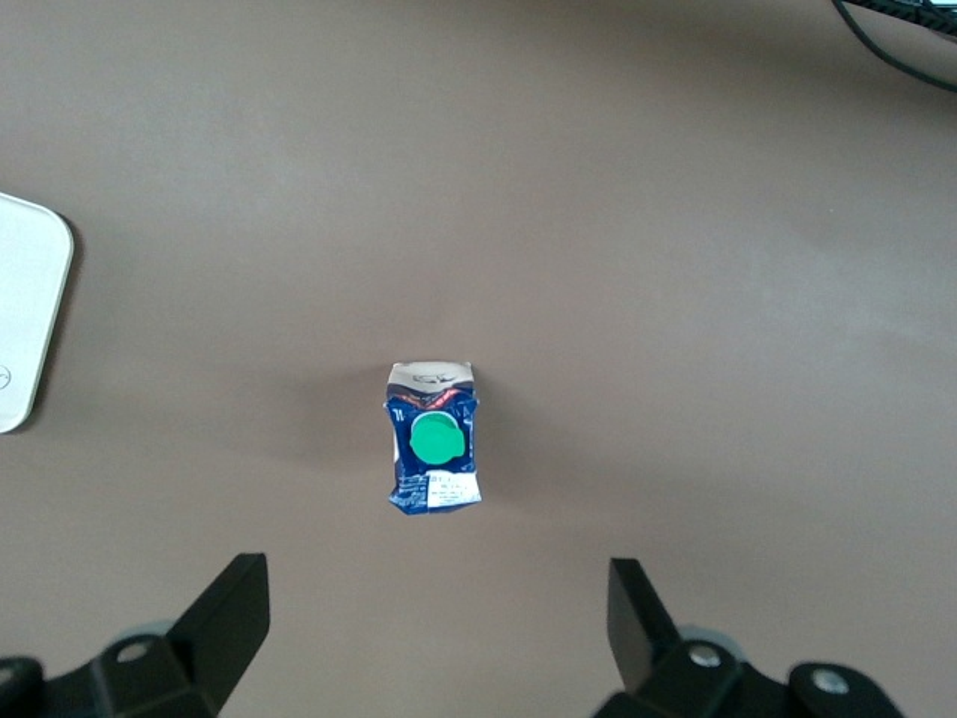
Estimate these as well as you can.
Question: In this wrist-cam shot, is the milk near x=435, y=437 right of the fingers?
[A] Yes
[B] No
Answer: B

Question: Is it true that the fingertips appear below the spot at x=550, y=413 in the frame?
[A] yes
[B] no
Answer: A

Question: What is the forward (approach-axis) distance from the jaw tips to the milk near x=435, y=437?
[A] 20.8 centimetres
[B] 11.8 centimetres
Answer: A

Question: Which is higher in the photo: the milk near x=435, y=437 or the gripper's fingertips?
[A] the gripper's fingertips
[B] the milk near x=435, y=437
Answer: B

